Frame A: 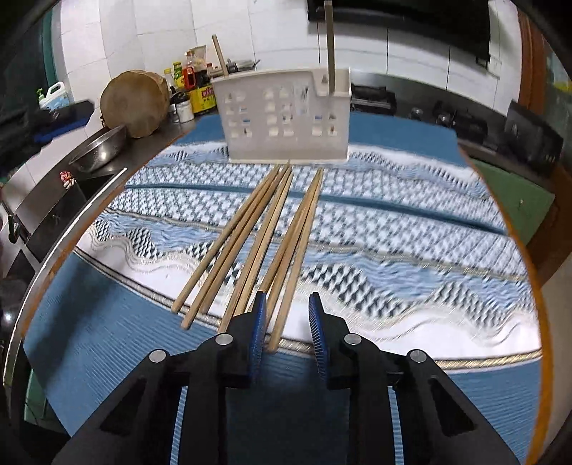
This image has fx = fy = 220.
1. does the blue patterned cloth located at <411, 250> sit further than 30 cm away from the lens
No
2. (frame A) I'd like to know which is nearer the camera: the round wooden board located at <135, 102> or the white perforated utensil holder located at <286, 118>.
The white perforated utensil holder
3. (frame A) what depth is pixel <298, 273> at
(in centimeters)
19.3 cm
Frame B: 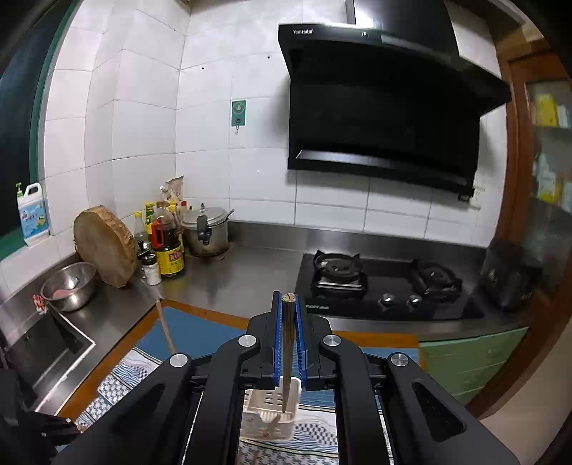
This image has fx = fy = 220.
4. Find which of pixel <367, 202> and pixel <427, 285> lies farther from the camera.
Pixel <367, 202>
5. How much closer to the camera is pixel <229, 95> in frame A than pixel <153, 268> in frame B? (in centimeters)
45.3 cm
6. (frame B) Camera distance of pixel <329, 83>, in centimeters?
70.1 cm
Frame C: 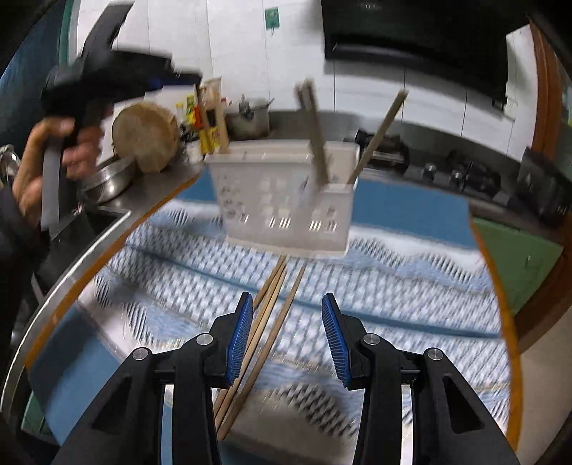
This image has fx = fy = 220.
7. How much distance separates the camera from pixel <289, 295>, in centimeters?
26.5 cm
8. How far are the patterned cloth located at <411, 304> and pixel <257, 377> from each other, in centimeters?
19.8 cm
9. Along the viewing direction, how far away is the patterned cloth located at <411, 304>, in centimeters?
23.3 cm
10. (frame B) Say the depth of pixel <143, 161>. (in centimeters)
78.8 cm
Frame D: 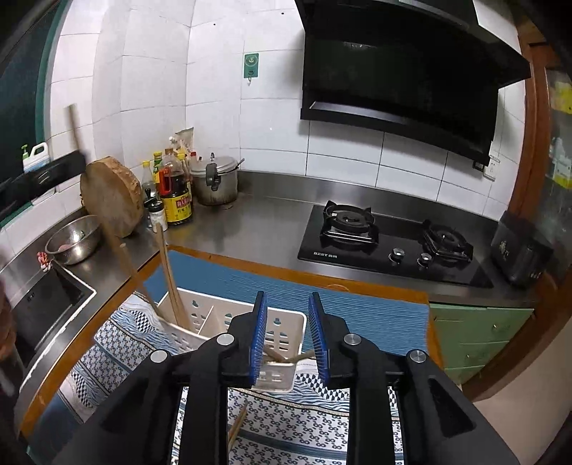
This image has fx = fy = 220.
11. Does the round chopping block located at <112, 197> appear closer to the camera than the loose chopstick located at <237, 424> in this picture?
No
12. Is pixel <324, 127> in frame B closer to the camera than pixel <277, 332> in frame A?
No
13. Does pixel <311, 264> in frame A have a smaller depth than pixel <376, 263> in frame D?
Yes
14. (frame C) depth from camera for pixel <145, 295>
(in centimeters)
27.2 cm
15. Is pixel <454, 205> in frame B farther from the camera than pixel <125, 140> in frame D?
Yes
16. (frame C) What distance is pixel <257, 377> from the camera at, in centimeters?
19.1 cm
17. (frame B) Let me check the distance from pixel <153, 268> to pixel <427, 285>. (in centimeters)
105.0 cm
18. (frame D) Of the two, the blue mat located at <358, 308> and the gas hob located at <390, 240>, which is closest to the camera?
The blue mat
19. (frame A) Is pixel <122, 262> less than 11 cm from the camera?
No
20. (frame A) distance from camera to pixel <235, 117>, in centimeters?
27.7 cm
